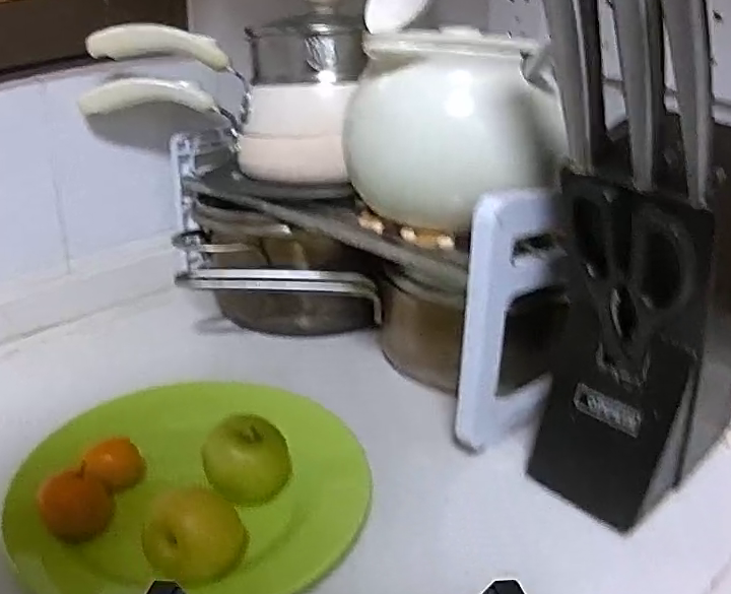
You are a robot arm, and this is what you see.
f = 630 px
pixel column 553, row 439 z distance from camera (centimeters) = 35.7
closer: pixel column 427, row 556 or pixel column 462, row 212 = pixel column 427, row 556
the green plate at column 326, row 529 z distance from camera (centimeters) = 30.9
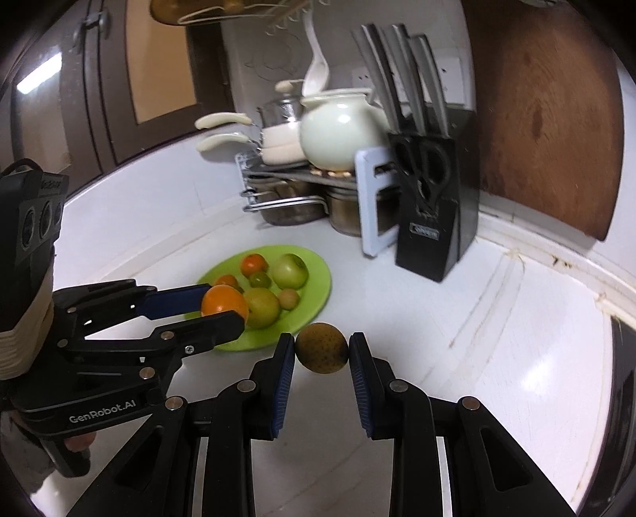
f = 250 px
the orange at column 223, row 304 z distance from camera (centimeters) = 13.9
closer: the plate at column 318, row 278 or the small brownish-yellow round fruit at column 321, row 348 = small brownish-yellow round fruit
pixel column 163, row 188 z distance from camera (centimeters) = 46.8
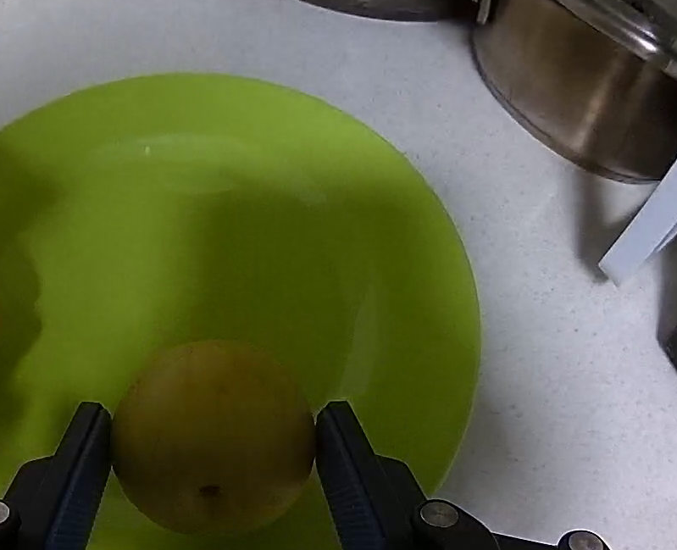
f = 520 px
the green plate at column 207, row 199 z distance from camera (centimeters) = 20.0
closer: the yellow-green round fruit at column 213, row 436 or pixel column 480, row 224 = yellow-green round fruit at column 213, row 436
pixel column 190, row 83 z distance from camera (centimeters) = 21.5
